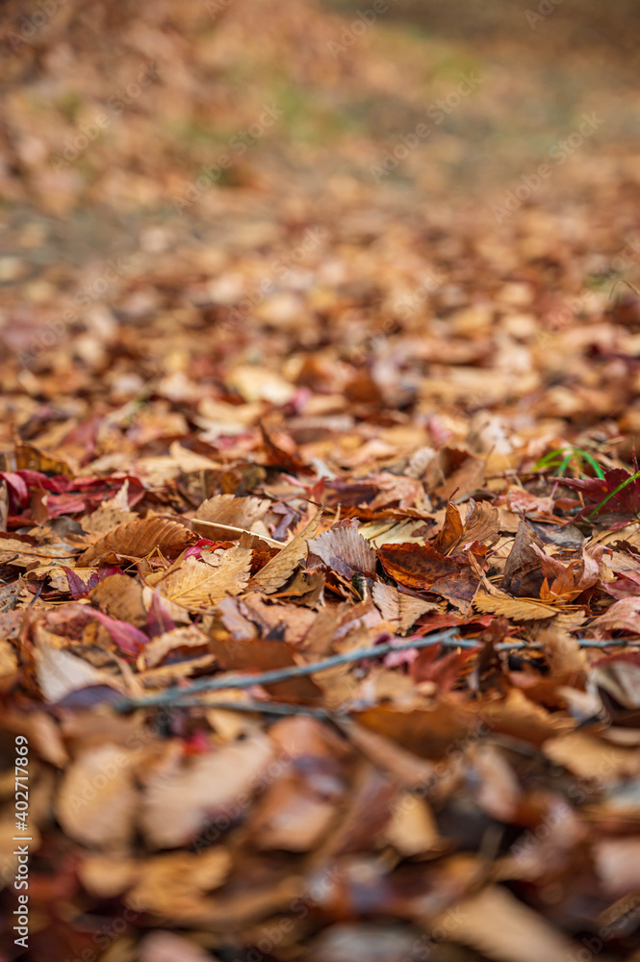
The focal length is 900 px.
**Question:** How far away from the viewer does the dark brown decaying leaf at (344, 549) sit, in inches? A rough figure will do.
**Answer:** 21 inches or so.

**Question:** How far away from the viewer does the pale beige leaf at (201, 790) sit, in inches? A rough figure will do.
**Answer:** 15 inches or so.

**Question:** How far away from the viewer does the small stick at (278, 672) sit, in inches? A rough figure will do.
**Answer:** 17 inches or so.

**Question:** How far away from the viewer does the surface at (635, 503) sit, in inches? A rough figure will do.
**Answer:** 23 inches or so.

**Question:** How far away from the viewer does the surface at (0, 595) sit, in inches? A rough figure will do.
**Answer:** 21 inches or so.

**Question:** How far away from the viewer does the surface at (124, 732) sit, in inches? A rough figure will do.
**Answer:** 16 inches or so.

